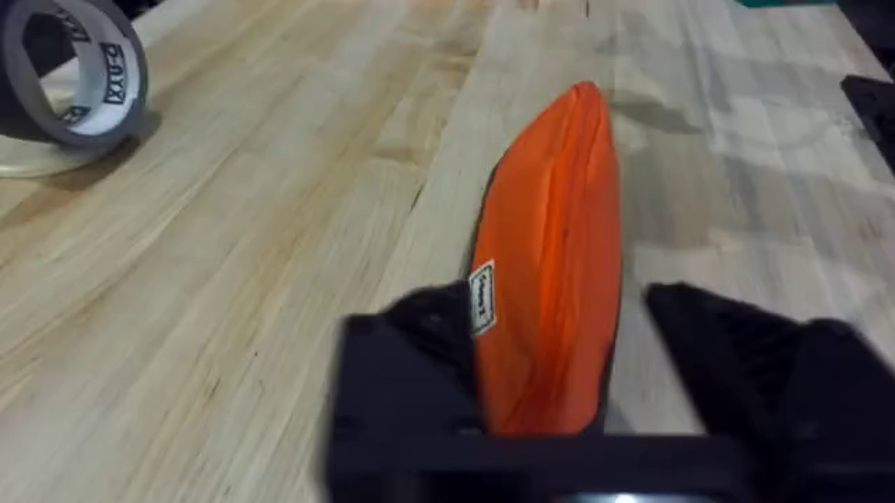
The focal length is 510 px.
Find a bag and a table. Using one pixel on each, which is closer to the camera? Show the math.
Bag: pixel (554, 266), depth ≈ 19.9 cm
Table: pixel (252, 252), depth ≈ 30.5 cm
Depths: 19.9 < 30.5
Closer: bag
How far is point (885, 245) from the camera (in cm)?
37.4
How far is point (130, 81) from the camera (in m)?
0.339
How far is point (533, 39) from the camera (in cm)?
53.5
